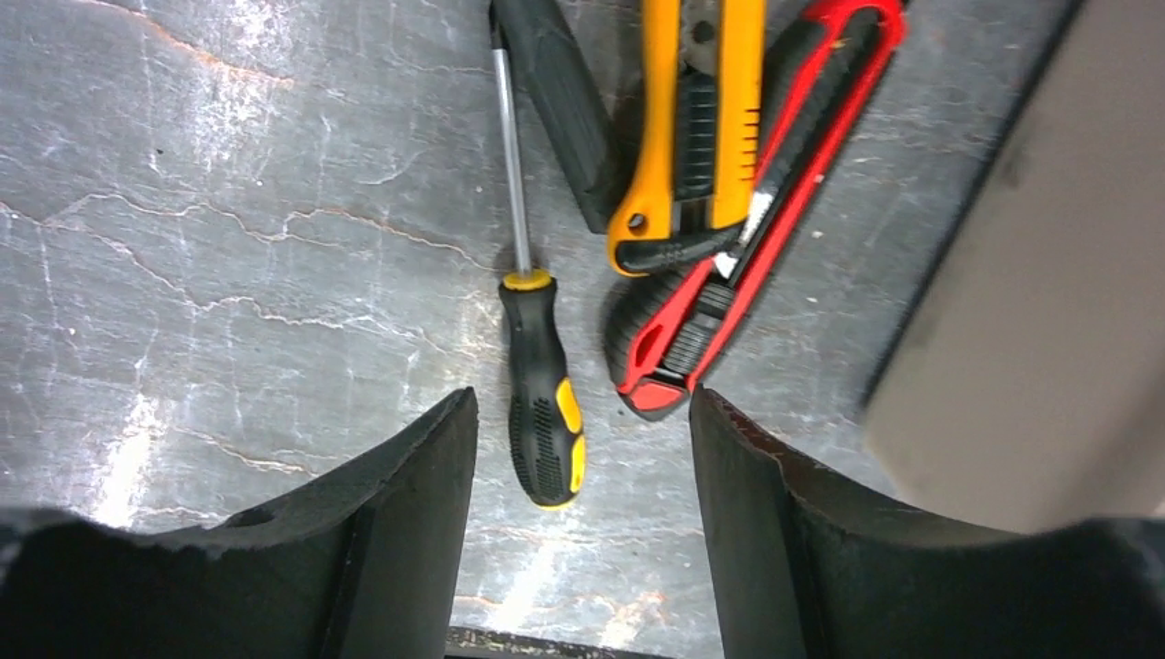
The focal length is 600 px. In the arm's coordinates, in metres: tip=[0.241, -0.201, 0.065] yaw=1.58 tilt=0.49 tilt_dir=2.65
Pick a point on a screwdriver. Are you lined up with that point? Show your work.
Screwdriver: pixel (547, 442)
Going straight down, the gripper lands at: (553, 338)
Error right in the image ≈ -0.004 m
Error up in the image ≈ -0.033 m
Image right, in the arm's axes = (cos(yaw), sin(yaw)) = (cos(1.58), sin(1.58)) = (-0.009, 1.000)
Image up, in the arm's axes = (-sin(yaw), cos(yaw)) = (-1.000, -0.009)
Move = error right × image right + error up × image up = -0.004 × (-0.009, 1.000) + (-0.033) × (-1.000, -0.009) = (0.033, -0.004) m
New position = tip + move = (0.241, -0.201) + (0.033, -0.004) = (0.274, -0.205) m
Length of the move = √(0.033² + (-0.004)²) = 0.033 m
Lined up (within 0.02 m)? 0.033 ≥ 0.02, so no
